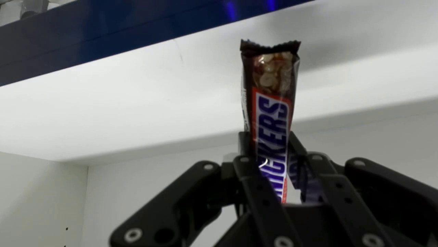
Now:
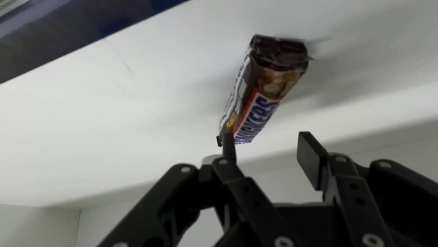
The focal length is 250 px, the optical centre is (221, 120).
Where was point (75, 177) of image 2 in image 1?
[101, 135]
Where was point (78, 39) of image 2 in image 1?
[156, 37]
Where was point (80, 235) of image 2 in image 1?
[90, 187]
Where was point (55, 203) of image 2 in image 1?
[71, 159]
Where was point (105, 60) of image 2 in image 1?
[169, 51]
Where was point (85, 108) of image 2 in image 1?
[138, 82]
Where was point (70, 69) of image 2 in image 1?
[142, 55]
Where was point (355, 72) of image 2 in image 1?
[335, 69]
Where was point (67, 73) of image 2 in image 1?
[139, 57]
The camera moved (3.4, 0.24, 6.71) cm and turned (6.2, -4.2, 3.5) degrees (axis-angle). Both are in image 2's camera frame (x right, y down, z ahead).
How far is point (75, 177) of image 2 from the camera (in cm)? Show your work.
Match in image 1: (101, 135)
Lens distortion: small
With the camera's turn undone = (101, 135) rotated by (-6.2, 4.2, -3.5) degrees = (123, 168)
Disparity in x = 123 - 75 = 48 px
Pixels from centre = 123 - 221 = -98 px
Depth = (focal length * move right - pixels from centre * move ahead) / disparity = (250 * 3.4 - (-98) * 6.71) / 48 = (850 - (-657.58)) / 48 = 1507.58 / 48 = 31.4 cm
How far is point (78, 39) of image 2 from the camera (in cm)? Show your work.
Match in image 1: (156, 37)
Lens distortion: small
With the camera's turn undone = (156, 37) rotated by (-6.2, 4.2, -3.5) degrees = (173, 71)
Disparity in x = 173 - 78 = 95 px
Pixels from centre = 173 - 221 = -48 px
Depth = (focal length * move right - pixels from centre * move ahead) / disparity = (250 * 3.4 - (-48) * 6.71) / 95 = (850 - (-322.08)) / 95 = 1172.08 / 95 = 12.3 cm
